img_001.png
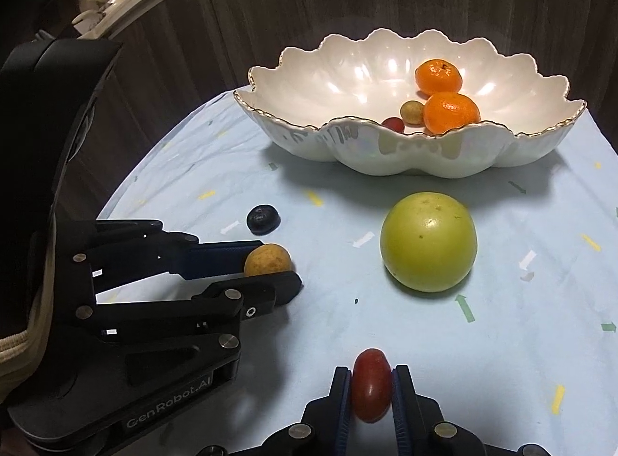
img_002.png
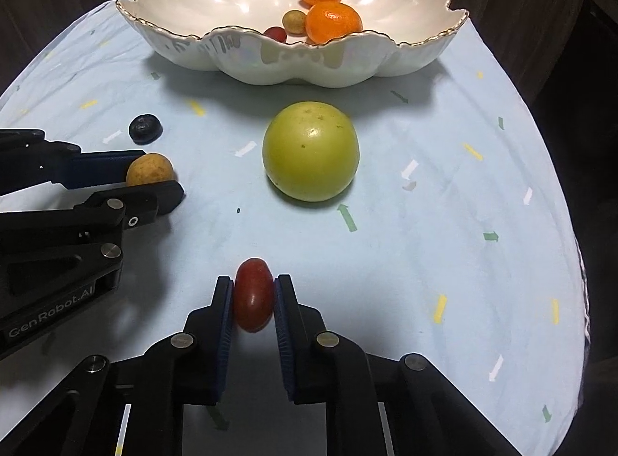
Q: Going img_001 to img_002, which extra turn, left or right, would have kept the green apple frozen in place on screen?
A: Left.
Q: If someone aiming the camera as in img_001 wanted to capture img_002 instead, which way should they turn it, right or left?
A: Right.
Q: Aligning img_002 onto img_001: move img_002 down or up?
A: Down.
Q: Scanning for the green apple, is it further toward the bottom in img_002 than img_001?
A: No.
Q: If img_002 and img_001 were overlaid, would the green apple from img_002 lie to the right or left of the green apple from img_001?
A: Left.
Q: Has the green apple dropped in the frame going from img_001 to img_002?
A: No.
